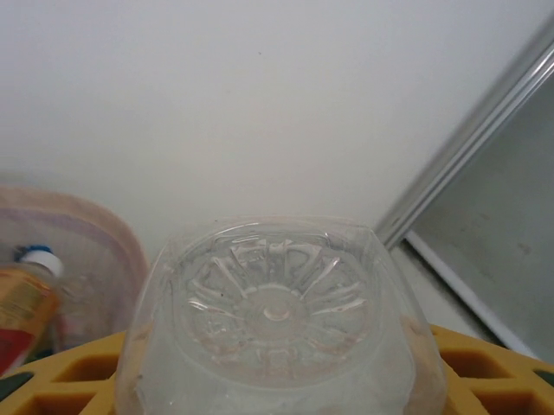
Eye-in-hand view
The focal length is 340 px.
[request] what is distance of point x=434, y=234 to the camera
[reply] about 0.891 m
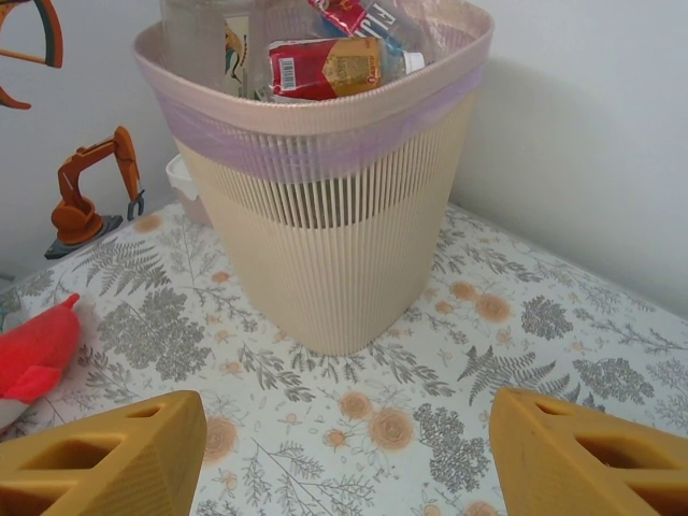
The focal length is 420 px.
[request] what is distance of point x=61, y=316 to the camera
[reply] about 0.468 m
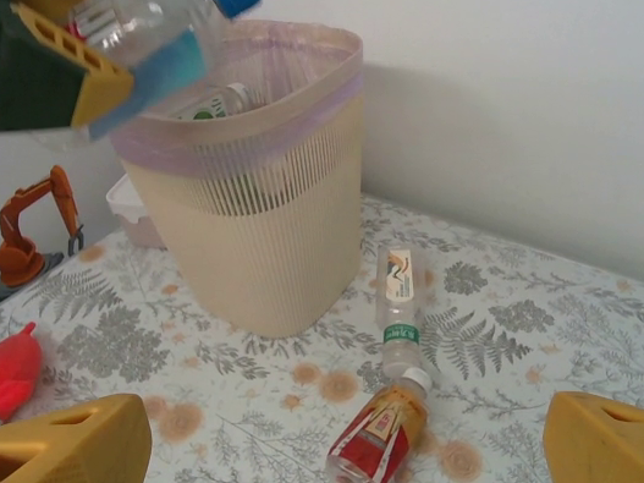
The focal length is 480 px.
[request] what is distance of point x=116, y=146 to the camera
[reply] about 0.476 m
